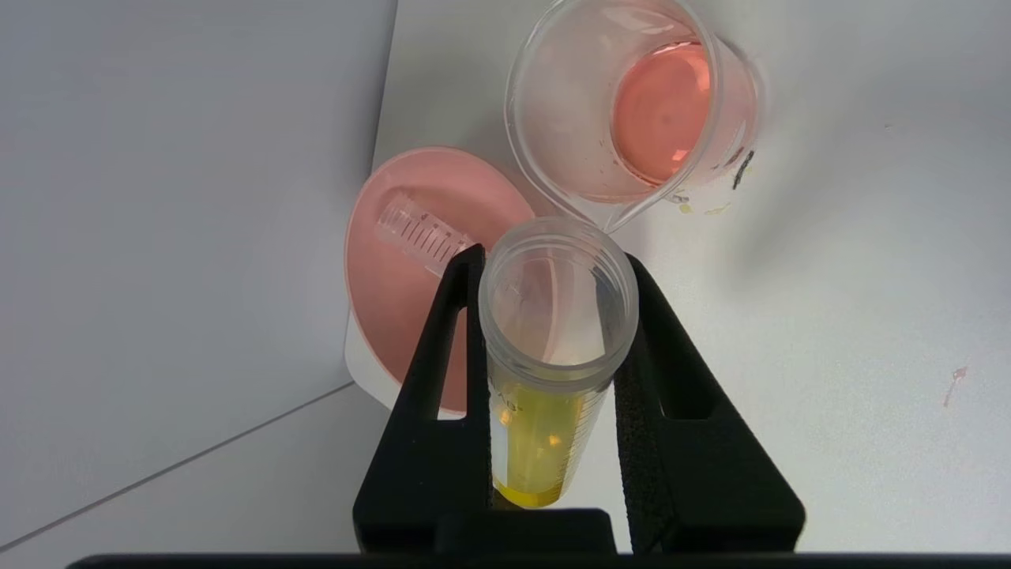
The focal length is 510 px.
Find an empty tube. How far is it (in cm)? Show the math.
Location: (422, 235)
Endpoints: (409, 255), (435, 216)
Apparent span = sqrt((435 - 409)**2 + (255 - 216)**2) = 47 px
Physical span ~ 2.8 cm
Distance = focal length * physical span / apparent span = 510 * 2.8 / 47 = 30.4 cm
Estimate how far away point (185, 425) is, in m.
0.34
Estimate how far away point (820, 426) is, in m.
0.26
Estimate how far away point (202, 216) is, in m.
0.30
